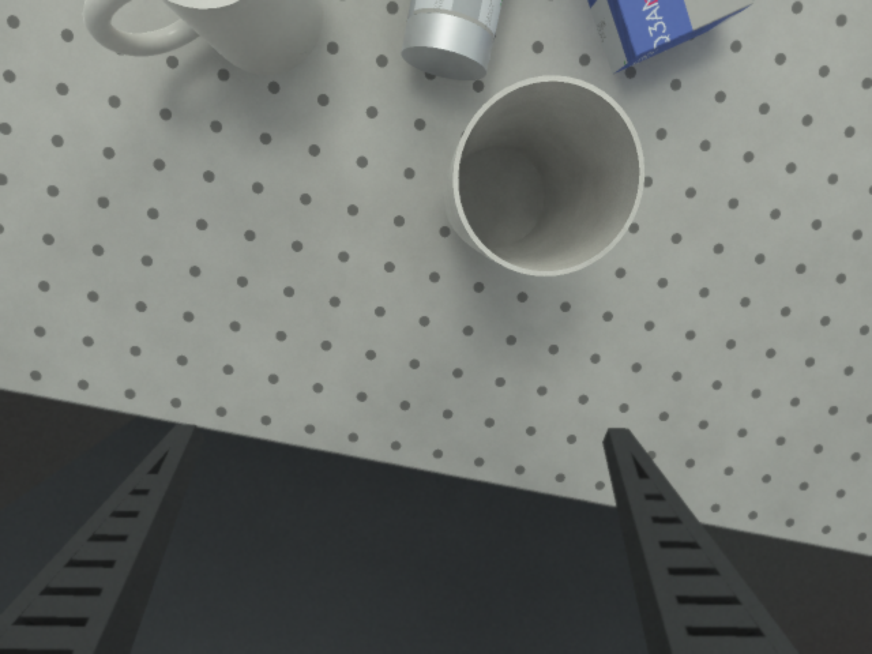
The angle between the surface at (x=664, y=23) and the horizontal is 0°.
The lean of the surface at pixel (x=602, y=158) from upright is 1°.
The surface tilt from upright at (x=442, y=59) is 0°.
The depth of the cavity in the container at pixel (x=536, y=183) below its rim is 0.118 metres.
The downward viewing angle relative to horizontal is 79°.
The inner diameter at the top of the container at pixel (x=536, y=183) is 0.065 metres.
